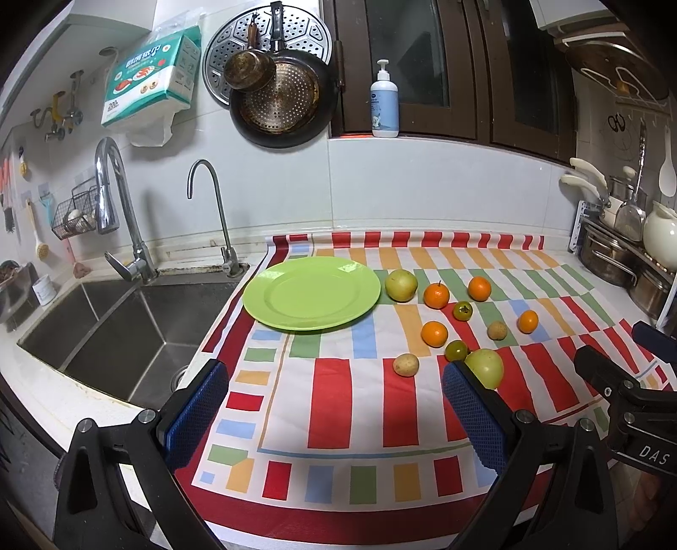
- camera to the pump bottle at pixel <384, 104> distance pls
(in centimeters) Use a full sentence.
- In this image, the depth of the pump bottle at pixel <384, 104> is roughly 44.1 cm.
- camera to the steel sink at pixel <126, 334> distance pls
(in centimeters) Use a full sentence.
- In this image, the depth of the steel sink at pixel <126, 334> is roughly 48.9 cm.
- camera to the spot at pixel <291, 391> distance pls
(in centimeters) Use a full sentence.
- In this image, the depth of the spot at pixel <291, 391> is roughly 26.6 cm.
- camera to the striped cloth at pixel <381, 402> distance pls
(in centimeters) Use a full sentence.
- In this image, the depth of the striped cloth at pixel <381, 402> is roughly 24.8 cm.
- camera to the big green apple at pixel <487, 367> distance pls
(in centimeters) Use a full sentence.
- In this image, the depth of the big green apple at pixel <487, 367> is roughly 22.6 cm.
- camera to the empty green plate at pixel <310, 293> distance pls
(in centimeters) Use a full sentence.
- In this image, the depth of the empty green plate at pixel <310, 293> is roughly 42.6 cm.
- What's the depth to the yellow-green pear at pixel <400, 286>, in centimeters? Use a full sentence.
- The distance between the lens and the yellow-green pear at pixel <400, 286> is 37.7 cm.
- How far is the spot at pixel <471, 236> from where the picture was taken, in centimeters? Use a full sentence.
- The spot at pixel <471, 236> appears at a camera distance of 55.3 cm.
